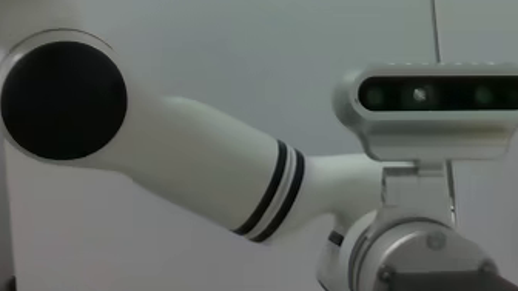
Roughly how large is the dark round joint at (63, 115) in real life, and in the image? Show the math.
Actual size ≈ 6.0 cm
Opposite edges: (63, 42), (63, 159)
Size in pixels = 159 − 42 = 117 px
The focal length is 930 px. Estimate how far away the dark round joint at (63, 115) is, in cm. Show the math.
Distance = focal length × actual size ÷ size in pixels = 930 × 6.0 ÷ 117 = 47.7 cm
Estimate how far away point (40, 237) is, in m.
0.823
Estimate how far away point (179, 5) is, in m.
0.841
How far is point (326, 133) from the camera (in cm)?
83.5
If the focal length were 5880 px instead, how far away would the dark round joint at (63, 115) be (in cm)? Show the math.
Distance = focal length × actual size ÷ size in pixels = 5880 × 6.0 ÷ 117 = 301.5 cm
